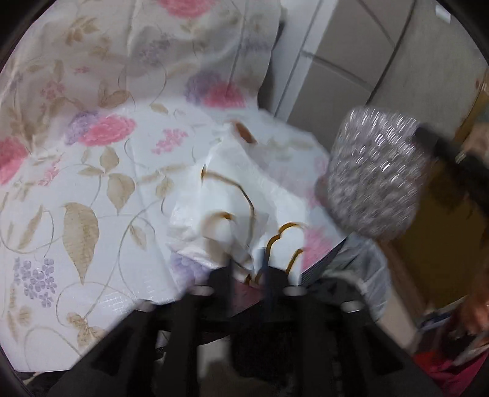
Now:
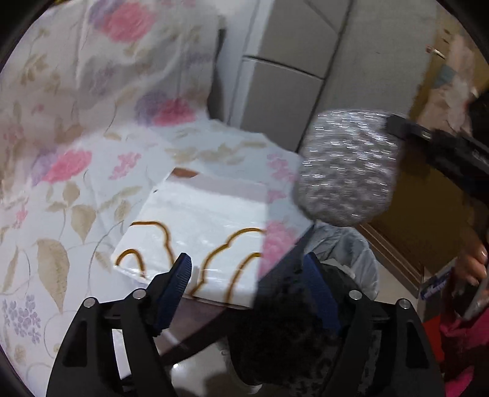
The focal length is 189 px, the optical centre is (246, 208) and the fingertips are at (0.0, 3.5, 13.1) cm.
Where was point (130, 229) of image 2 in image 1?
[172, 207]
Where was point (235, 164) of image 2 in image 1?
[283, 161]
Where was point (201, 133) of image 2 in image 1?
[250, 122]
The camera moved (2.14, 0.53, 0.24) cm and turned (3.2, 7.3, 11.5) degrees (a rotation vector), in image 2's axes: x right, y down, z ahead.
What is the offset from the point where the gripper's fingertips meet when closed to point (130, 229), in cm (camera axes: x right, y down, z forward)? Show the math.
Same point in image 1: (172, 207)
Lens distortion: too large to triangulate
Estimated depth ≈ 14.4 cm
Right of the camera ≈ -10.3 cm
Down from the camera ≈ 1.9 cm
From the fingertips = (right, down, depth) - fingertips = (-10.3, 1.9, 14.4) - (0.0, 3.5, 13.1) = (-10.3, -1.6, 1.3) cm
If I closed now, would that point be between the fingertips? no
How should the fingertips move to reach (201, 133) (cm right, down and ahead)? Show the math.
Same point in image 1: (250, 122)
Lens distortion: too large to triangulate
Estimated depth ≈ 31.3 cm
Right of the camera ≈ -8.0 cm
Down from the camera ≈ -13.4 cm
From the fingertips = (right, down, depth) - fingertips = (-8.0, -13.4, 31.3) - (0.0, 3.5, 13.1) = (-8.0, -16.9, 18.2) cm
If I closed now, would that point be between the fingertips? no
